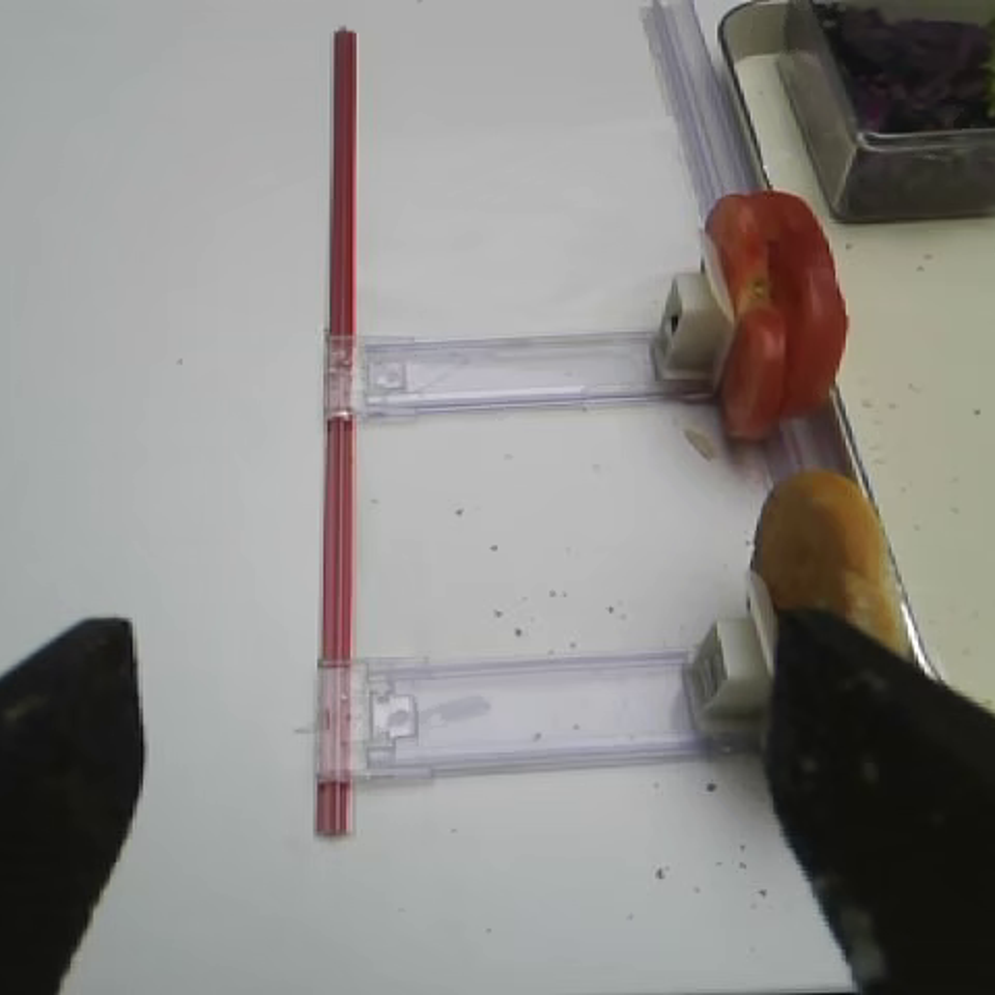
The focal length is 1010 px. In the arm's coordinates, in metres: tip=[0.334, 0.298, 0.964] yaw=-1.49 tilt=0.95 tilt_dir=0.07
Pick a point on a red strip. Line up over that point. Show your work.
Red strip: pixel (334, 807)
Where the gripper would land: (437, 937)
Error right in the picture ≈ -0.032 m
Error up in the picture ≈ 0.037 m
Picture right, in the arm's axes = (cos(yaw), sin(yaw)) = (cos(-1.49), sin(-1.49)) = (0.081, -0.997)
Picture up, in the arm's axes = (-sin(yaw), cos(yaw)) = (0.997, 0.081)
Move = error right · picture right + error up · picture up = -0.032 · (0.081, -0.997) + 0.037 · (0.997, 0.081) = (0.034, 0.035) m
New position = tip + move = (0.334, 0.298) + (0.034, 0.035) = (0.368, 0.333) m
Distance to move = √(0.034² + 0.035²) = 0.049 m
Already lined up (within 0.02 m)? 0.049 ≥ 0.02, so no
